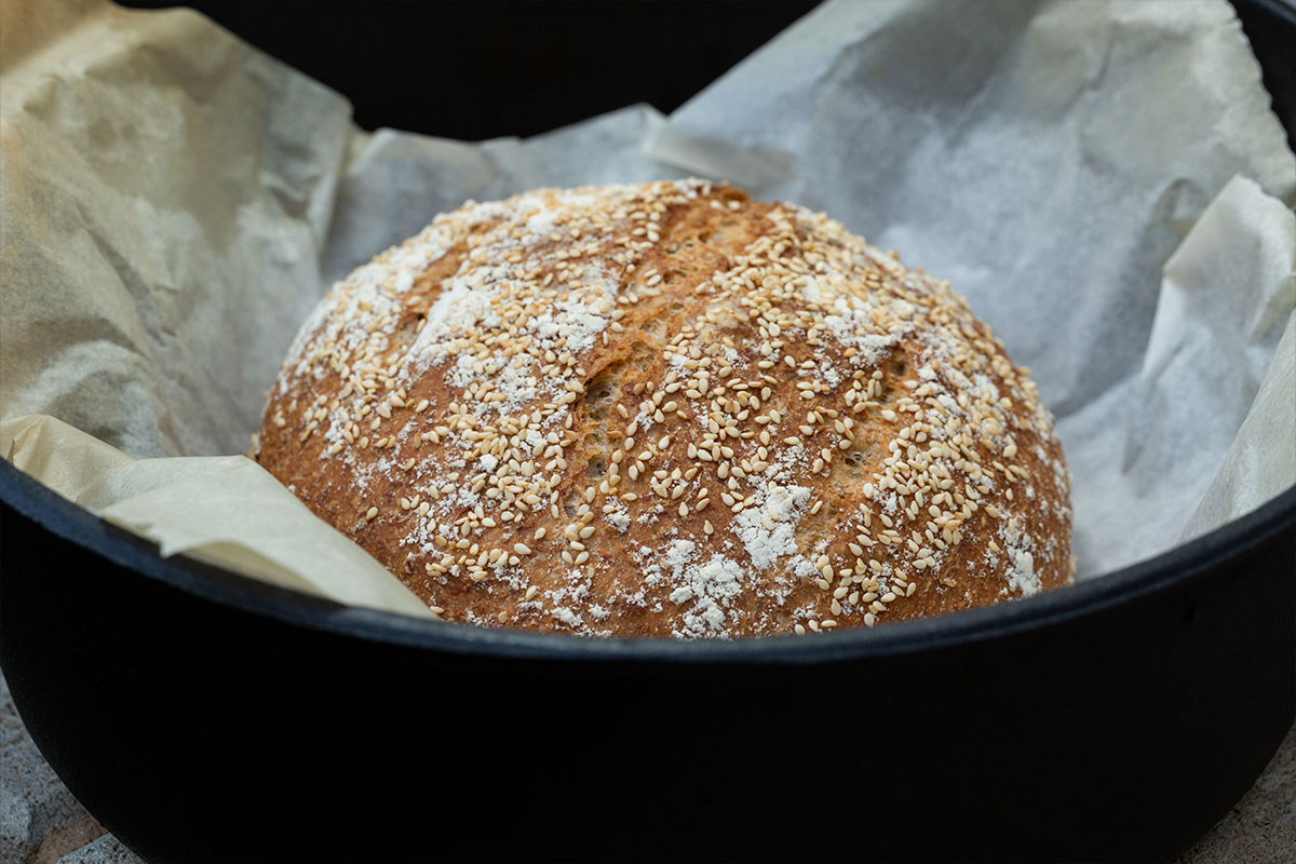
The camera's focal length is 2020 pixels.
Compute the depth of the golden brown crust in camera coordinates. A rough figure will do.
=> 47 centimeters
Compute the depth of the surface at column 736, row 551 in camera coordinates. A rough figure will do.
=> 45 centimeters
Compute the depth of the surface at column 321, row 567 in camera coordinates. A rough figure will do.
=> 38 centimeters
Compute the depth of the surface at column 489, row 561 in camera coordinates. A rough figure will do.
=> 46 centimeters
